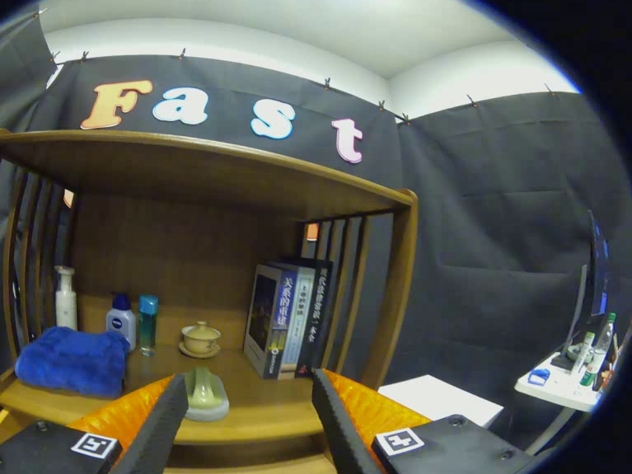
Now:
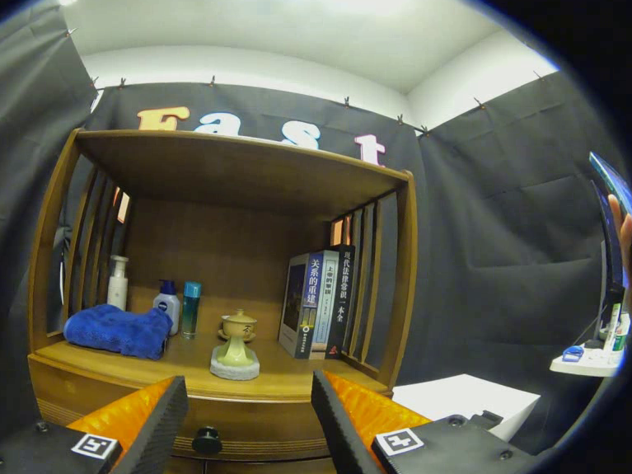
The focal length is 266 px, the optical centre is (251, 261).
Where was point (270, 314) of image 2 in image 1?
[234, 323]
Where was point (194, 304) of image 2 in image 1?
[151, 321]
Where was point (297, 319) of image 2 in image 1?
[265, 339]
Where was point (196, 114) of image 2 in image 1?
[159, 89]
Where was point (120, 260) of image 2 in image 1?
[66, 274]
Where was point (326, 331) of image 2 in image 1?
[297, 352]
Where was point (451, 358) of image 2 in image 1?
[416, 354]
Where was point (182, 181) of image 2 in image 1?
[131, 180]
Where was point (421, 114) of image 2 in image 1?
[401, 100]
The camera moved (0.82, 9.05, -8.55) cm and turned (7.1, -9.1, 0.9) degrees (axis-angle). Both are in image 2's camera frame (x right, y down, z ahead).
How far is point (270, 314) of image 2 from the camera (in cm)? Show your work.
Same point in image 1: (234, 323)
Lens distortion: too large to triangulate
Estimated depth ≈ 67.7 cm
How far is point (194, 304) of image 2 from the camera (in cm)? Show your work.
Same point in image 1: (151, 321)
Lens distortion: too large to triangulate
Estimated depth ≈ 60.2 cm
